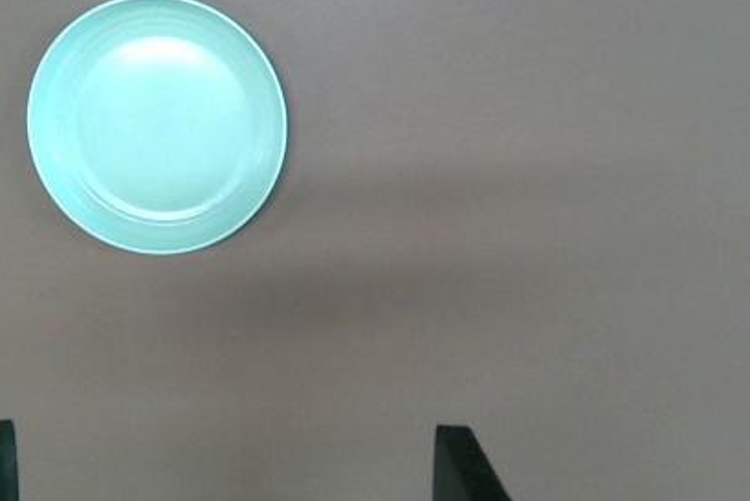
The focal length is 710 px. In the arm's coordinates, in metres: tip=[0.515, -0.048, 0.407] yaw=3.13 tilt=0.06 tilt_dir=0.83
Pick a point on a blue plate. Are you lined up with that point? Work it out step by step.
Blue plate: pixel (154, 109)
Going straight down, the gripper lands at: (283, 175)
Error right in the picture ≈ -0.100 m
Error up in the picture ≈ 0.054 m
Picture right, in the arm's axes = (cos(yaw), sin(yaw)) = (cos(3.13), sin(3.13)) = (-1.000, 0.012)
Picture up, in the arm's axes = (-sin(yaw), cos(yaw)) = (-0.012, -1.000)
Move = error right · picture right + error up · picture up = -0.100 · (-1.000, 0.012) + 0.054 · (-0.012, -1.000) = (0.099, -0.055) m
Goal = tip + move = (0.515, -0.048) + (0.099, -0.055) = (0.614, -0.103) m
Length of the move = √(0.099² + (-0.055)²) = 0.113 m
Lined up (within 0.02 m)? 0.113 ≥ 0.02, so no
